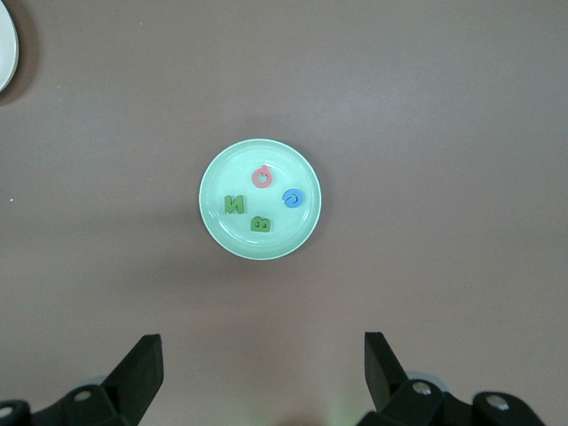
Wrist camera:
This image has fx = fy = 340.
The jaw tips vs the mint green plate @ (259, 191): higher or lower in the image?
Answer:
lower
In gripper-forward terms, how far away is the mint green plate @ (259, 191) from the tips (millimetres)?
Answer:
420
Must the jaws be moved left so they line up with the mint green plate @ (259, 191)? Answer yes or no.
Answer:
yes
